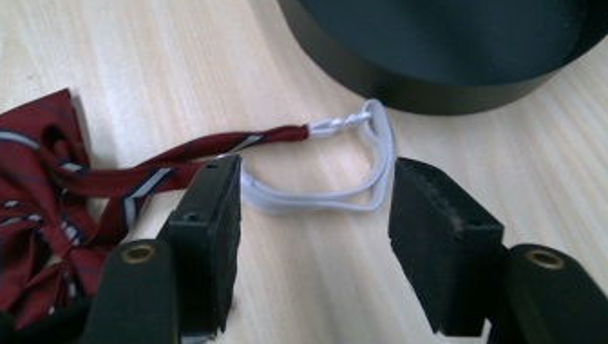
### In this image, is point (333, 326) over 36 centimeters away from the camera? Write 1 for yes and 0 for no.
0

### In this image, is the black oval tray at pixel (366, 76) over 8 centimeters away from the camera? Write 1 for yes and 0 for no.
1

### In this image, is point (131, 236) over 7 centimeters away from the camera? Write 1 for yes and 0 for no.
1

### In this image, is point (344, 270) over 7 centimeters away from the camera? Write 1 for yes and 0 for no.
1

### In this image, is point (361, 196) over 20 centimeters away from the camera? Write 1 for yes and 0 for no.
0

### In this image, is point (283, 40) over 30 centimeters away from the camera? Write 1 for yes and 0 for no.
0

